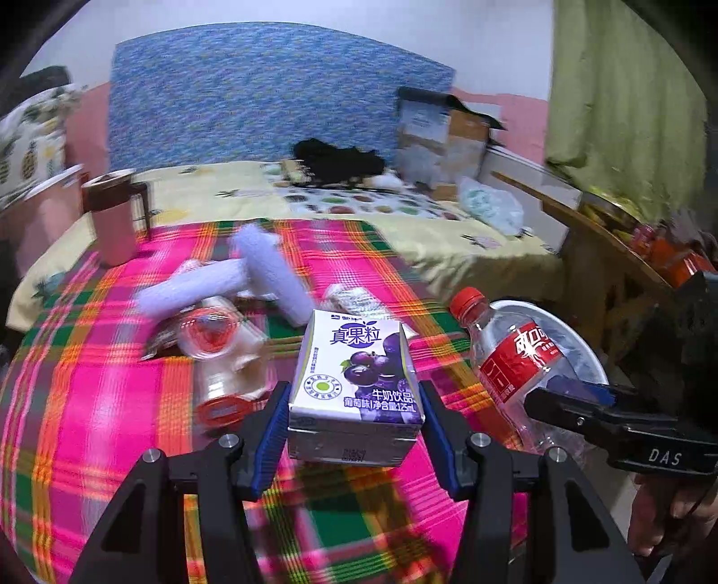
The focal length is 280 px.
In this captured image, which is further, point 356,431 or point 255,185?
point 255,185

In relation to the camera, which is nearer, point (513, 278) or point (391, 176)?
point (513, 278)

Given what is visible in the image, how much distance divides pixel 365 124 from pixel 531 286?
1165 mm

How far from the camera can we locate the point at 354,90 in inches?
43.07

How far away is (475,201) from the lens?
3.455ft

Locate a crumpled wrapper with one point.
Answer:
(355, 298)

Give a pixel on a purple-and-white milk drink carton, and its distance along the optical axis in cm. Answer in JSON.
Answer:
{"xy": [355, 382], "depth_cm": 10.2}

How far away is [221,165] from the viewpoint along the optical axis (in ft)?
3.543

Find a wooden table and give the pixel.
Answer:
(628, 251)

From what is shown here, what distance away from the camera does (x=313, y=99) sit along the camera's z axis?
106.7 cm

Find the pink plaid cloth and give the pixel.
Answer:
[112,404]

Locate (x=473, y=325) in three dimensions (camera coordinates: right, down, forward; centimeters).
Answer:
(8.6, 0.8, 19.0)

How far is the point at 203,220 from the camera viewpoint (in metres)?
0.615

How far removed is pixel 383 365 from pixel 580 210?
3.967 feet

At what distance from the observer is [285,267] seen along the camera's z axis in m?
0.253

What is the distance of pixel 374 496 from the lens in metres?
0.157

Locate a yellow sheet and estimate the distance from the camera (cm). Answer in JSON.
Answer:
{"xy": [449, 224], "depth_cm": 91.7}

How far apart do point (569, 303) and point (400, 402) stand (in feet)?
4.119

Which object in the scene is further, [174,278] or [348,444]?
[174,278]

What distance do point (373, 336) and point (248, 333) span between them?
0.104 metres

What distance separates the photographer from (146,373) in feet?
0.620

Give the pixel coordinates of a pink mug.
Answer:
(112,215)

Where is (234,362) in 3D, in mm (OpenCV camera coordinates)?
(-85, 33, 178)
